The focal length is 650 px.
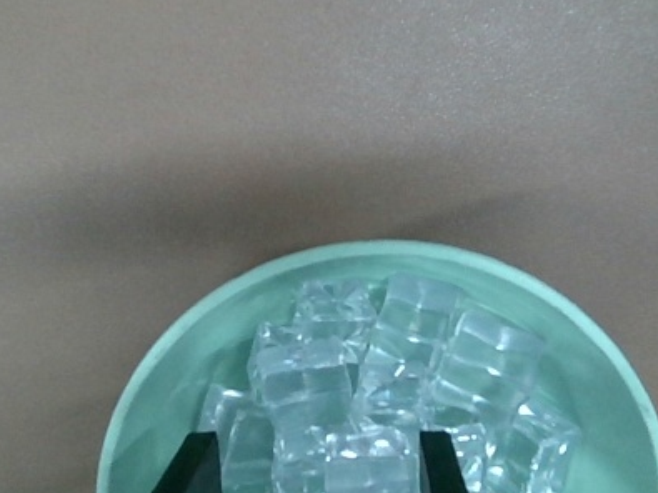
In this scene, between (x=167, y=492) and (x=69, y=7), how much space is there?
137 mm

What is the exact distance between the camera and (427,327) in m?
0.172

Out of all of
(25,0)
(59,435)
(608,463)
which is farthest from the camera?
(59,435)

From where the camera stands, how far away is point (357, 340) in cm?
17.4

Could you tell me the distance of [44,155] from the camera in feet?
0.639

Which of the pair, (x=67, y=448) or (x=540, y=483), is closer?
(x=540, y=483)

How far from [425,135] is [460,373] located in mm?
68

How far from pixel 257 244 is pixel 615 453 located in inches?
4.48

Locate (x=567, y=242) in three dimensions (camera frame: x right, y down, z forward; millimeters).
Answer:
(71, -1, 190)

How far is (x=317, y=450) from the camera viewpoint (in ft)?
0.584

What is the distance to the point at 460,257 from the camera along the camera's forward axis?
14.1 centimetres

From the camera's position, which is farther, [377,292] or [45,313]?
[45,313]

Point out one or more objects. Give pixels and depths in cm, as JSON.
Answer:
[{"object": "green bowl", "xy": [155, 375], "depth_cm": 15.4}]

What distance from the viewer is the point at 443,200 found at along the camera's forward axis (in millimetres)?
190

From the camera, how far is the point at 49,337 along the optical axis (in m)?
0.205

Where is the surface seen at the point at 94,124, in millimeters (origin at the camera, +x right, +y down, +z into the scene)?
(-69, -36, 192)

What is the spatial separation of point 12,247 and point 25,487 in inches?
3.11

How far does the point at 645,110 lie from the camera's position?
0.597 ft
